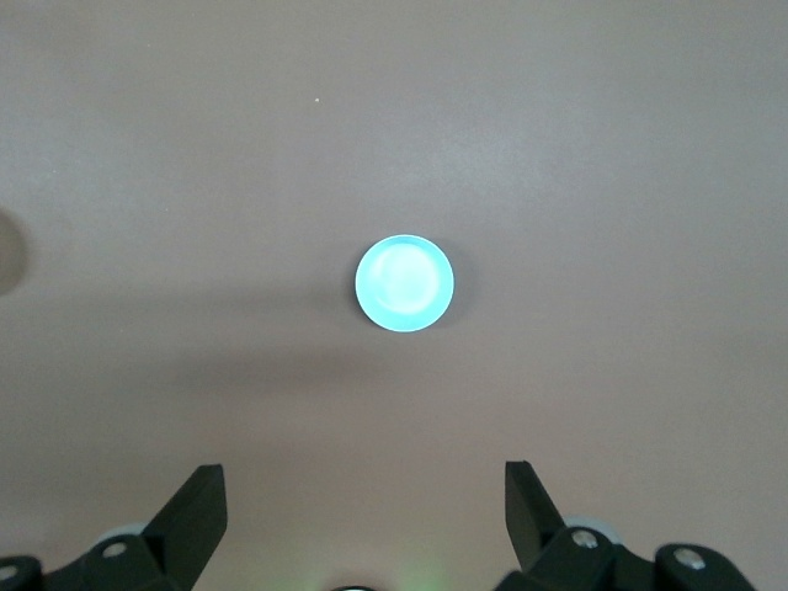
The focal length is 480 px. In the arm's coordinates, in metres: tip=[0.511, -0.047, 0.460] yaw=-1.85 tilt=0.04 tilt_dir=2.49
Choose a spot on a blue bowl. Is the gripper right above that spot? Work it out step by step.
Blue bowl: pixel (403, 276)
Spot straight below the gripper: (390, 290)
Error right in the picture ≈ 0.017 m
Error up in the picture ≈ 0.018 m
Picture right, in the arm's axes = (cos(yaw), sin(yaw)) = (cos(-1.85), sin(-1.85)) = (-0.276, -0.961)
Picture up, in the arm's axes = (-sin(yaw), cos(yaw)) = (0.961, -0.276)
Move = error right × picture right + error up × picture up = 0.017 × (-0.276, -0.961) + 0.018 × (0.961, -0.276) = (0.013, -0.021) m
Target = tip + move = (0.511, -0.047) + (0.013, -0.021) = (0.524, -0.068) m
Distance to move = √(0.013² + (-0.021)²) = 0.025 m
Lined up (within 0.02 m)? 0.025 ≥ 0.02, so no
